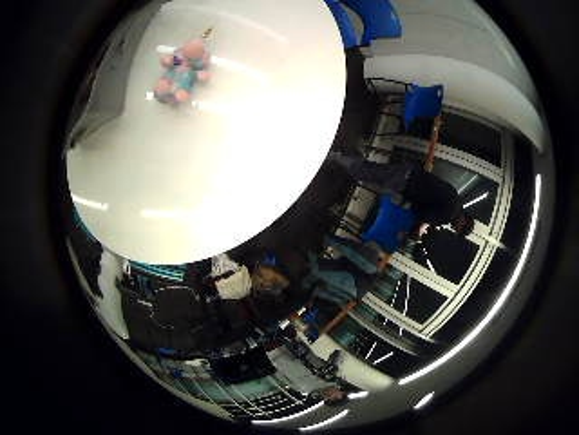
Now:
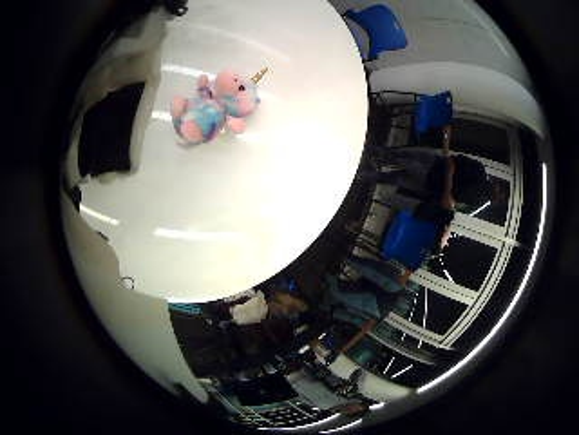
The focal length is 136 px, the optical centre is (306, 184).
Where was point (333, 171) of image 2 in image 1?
[304, 147]
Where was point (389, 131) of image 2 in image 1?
[380, 118]
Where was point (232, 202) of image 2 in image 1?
[209, 169]
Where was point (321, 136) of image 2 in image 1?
[291, 115]
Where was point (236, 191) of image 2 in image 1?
[212, 160]
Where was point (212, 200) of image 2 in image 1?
[193, 167]
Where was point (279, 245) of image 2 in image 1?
[251, 212]
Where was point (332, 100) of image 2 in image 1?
[304, 82]
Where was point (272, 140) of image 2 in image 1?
[244, 117]
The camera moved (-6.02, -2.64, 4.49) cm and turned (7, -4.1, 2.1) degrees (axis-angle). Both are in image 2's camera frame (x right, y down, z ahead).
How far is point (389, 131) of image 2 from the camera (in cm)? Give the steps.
In image 1: (380, 118)
Lens distortion: too large to triangulate
Depth ~ 235.2 cm
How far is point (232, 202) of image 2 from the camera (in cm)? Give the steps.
In image 1: (209, 169)
Lens distortion: too large to triangulate
Depth ~ 24.9 cm
